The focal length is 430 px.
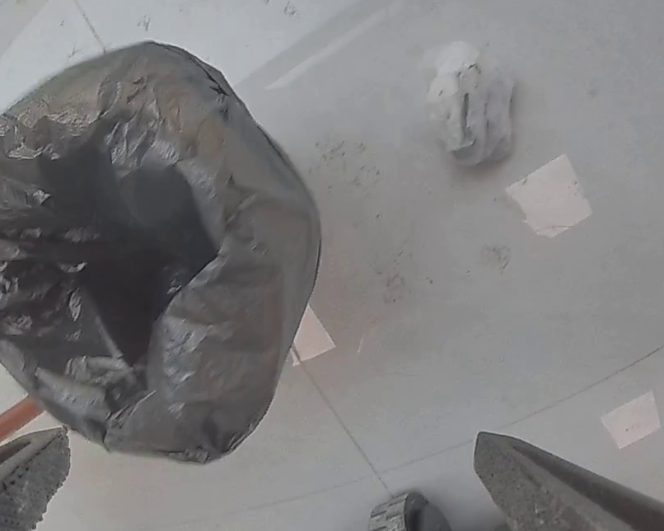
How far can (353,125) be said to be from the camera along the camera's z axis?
15.95 inches

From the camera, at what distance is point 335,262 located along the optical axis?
1.486 ft

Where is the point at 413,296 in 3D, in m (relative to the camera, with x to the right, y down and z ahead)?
(0.086, 0.033, 0.453)

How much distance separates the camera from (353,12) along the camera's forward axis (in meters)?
0.369

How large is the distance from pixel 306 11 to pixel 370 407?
17.27 inches

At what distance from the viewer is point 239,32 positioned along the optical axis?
387 millimetres

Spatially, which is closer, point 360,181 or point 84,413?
point 84,413

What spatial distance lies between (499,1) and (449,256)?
0.252 meters

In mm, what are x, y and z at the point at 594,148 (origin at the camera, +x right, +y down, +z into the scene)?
(259, -109, 380)

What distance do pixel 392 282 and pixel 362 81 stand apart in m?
0.205

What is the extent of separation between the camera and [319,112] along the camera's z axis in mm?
405

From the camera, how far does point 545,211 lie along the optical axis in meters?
0.407

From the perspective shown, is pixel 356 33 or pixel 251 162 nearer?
pixel 251 162

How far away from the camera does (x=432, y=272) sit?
442 millimetres

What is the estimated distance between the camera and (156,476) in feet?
1.959

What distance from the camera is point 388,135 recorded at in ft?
1.326

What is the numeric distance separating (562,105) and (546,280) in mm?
175

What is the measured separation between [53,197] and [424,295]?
0.357 metres

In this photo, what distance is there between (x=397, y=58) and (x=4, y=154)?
13.32 inches

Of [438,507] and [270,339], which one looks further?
[438,507]

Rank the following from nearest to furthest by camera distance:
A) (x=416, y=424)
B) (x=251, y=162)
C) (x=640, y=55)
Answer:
1. (x=251, y=162)
2. (x=640, y=55)
3. (x=416, y=424)

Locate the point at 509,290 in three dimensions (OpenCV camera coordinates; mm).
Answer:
(185, 27, 437)

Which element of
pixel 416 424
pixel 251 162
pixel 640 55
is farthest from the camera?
pixel 416 424
